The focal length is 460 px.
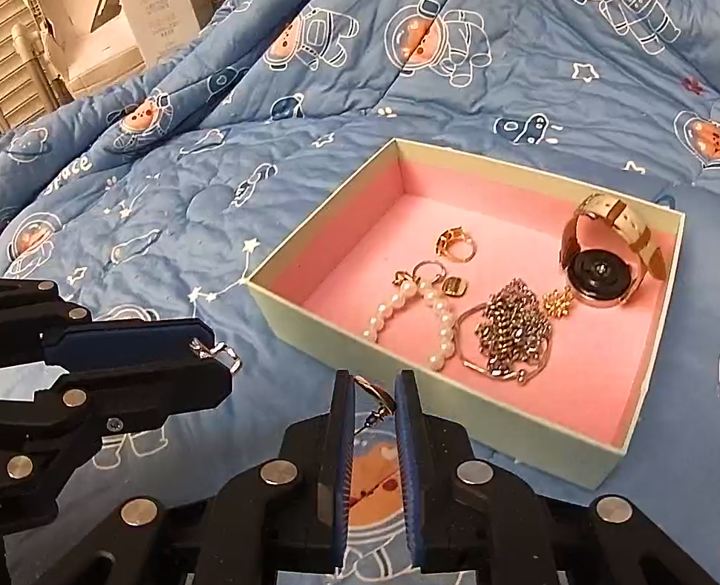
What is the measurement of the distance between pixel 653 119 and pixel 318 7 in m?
0.339

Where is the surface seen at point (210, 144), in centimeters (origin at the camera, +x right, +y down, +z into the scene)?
(-16.6, -16.1, 46.5)

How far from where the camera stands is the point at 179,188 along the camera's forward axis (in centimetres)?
41.5

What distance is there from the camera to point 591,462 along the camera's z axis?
0.154 metres

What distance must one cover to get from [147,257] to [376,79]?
27.8 cm

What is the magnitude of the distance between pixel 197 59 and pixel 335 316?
0.377 metres

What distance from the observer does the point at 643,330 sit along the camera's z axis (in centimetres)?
21.6

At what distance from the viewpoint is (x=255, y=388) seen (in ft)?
0.807

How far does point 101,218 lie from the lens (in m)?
0.405

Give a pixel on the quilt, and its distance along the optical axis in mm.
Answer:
[596,84], 348 mm

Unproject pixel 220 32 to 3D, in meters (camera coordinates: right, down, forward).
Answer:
(-0.164, -0.297, 0.448)

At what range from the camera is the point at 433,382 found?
184 millimetres

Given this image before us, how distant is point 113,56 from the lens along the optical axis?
1.072 meters

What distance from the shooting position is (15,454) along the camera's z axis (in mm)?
81

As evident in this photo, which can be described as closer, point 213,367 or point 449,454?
point 449,454

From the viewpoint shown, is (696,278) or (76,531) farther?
(696,278)

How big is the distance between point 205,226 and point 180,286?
6.4 cm
